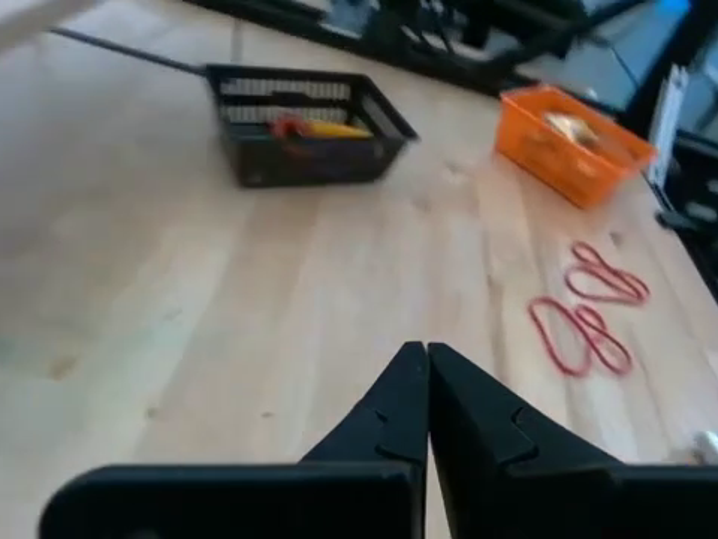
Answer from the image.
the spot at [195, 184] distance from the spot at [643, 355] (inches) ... 14.3
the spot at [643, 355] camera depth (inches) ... 14.0
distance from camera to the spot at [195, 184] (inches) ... 14.6
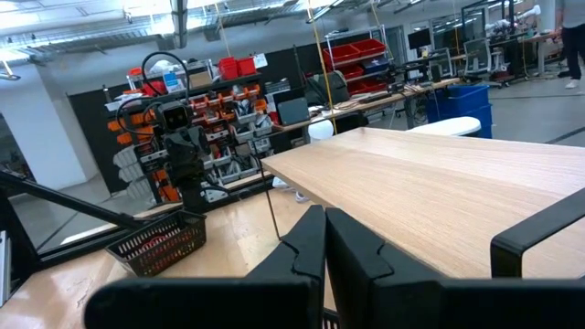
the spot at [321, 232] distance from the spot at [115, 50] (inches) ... 186.8
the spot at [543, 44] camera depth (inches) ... 170.1
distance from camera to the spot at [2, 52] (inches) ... 138.3
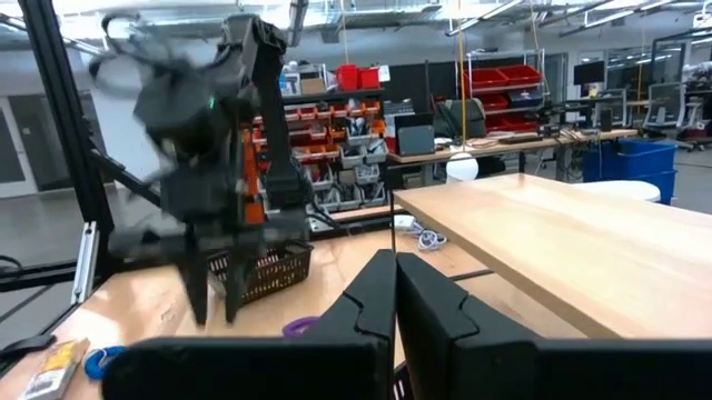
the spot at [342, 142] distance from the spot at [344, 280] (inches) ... 67.5
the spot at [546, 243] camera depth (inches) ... 10.6
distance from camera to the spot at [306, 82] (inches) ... 84.0
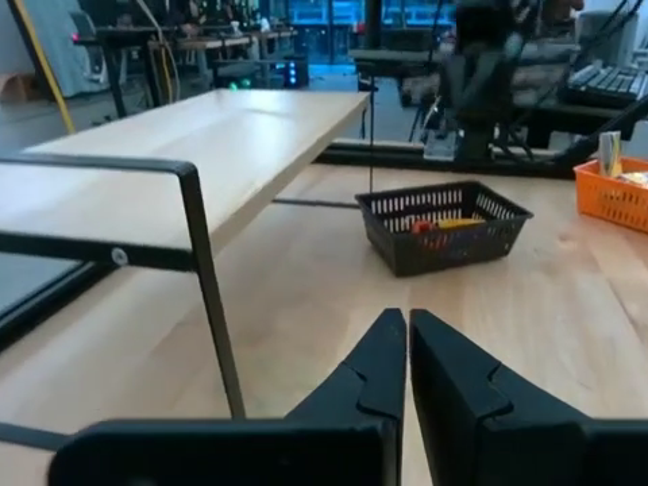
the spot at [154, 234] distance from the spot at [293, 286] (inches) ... 9.4
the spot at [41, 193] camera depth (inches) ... 9.5
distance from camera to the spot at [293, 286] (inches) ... 16.6
